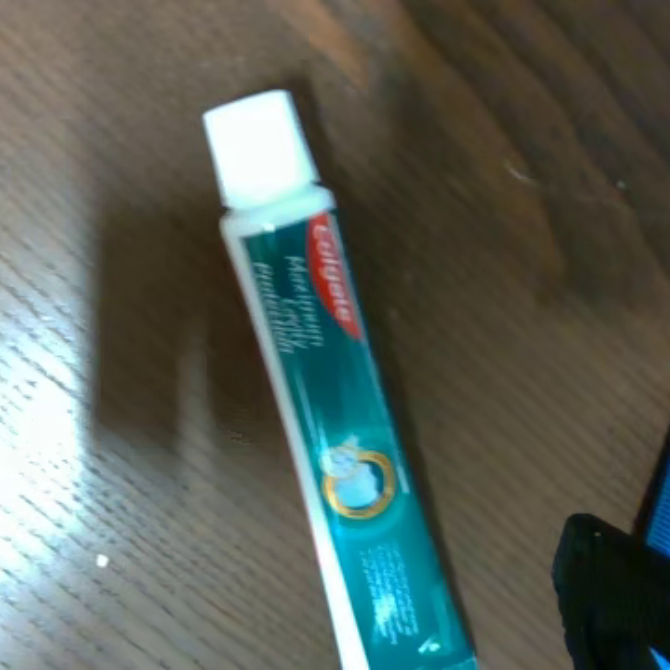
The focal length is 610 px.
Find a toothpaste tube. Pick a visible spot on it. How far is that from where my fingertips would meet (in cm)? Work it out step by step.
Where the fingertips would meet: pixel (249, 550), depth ≈ 9.5 cm
Toothpaste tube: pixel (395, 616), depth ≈ 12.8 cm
Forward = object depth - fingertip depth = 12.8 - 9.5 = 3.3 cm
Right of the fingertips ≈ 3.1 cm
Down from the fingertips ≈ 2.6 cm
Straight-line distance = sqrt(forward^2 + right^2 + down^2) = sqrt(3.3^2 + 3.1^2 + 2.6^2) = 5.2 cm
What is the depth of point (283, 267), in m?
0.111
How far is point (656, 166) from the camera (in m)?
0.130
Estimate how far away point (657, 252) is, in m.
0.134
